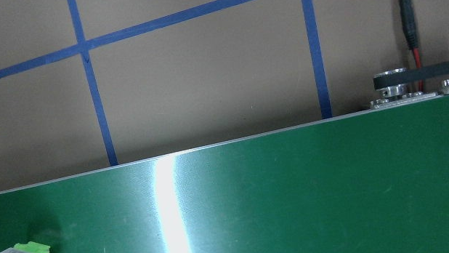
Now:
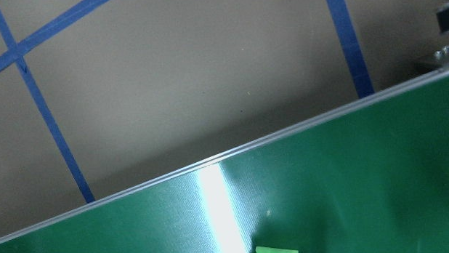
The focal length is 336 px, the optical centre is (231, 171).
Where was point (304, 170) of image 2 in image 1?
[284, 157]
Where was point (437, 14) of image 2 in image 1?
[373, 79]
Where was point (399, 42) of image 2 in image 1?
[352, 92]
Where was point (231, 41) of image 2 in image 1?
[246, 70]
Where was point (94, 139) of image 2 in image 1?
[130, 121]
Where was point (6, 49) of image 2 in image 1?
[76, 43]
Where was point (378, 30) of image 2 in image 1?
[341, 82]
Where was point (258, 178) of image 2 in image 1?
[254, 158]
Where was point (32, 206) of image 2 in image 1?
[63, 166]
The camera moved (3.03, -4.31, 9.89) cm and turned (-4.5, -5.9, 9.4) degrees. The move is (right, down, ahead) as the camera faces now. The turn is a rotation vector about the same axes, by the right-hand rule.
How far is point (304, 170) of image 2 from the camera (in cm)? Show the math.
In image 1: (284, 157)
Lens distortion: small
Without the rotation = (284, 157) rotated by (4.5, 5.9, -9.4) degrees = (315, 118)
Shift in y = 118 - 170 = -52 px
Pixels from centre = 118 - 171 = -53 px
Depth = (focal length * move down - pixels from centre * move ahead) / shift = (336 * (-4.31) - (-53) * 9.89) / (-52) = (-1448.16 - (-524.17)) / (-52) = -923.99 / (-52) = 17.8 cm
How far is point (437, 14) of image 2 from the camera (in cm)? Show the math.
In image 1: (373, 79)
Lens distortion: small
Without the rotation = (373, 79) rotated by (4.5, 5.9, -9.4) degrees = (400, 18)
Shift in x = 400 - 437 = -37 px
Pixels from centre = 400 - 231 = 169 px
Depth = (focal length * move right - pixels from centre * move ahead) / shift = (336 * 3.03 - 169 * 9.89) / (-37) = (1018.08 - 1671.41) / (-37) = -653.33 / (-37) = 17.7 cm
